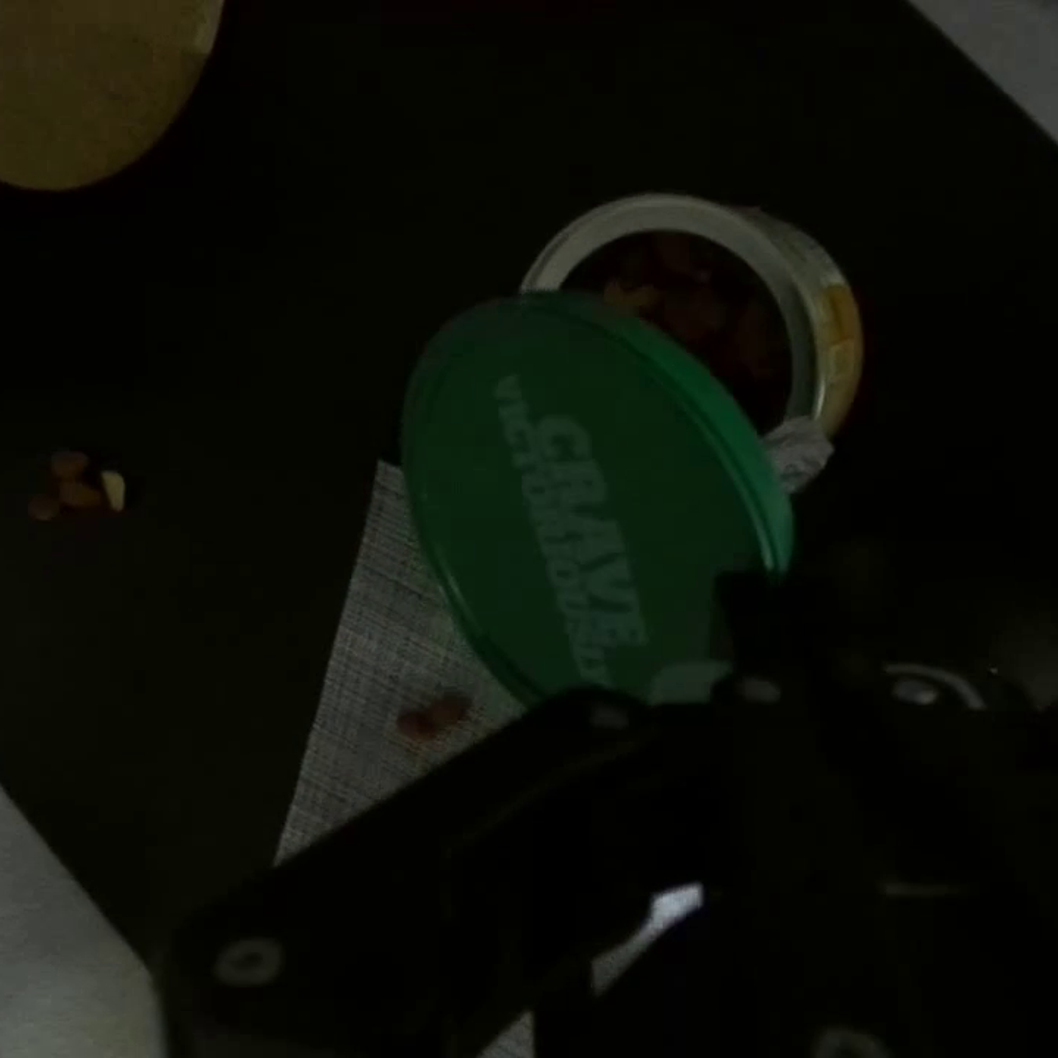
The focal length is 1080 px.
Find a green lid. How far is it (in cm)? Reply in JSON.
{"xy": [591, 479], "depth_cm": 18.0}
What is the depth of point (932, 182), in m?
0.296
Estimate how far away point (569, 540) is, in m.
0.187
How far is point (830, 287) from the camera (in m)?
0.284
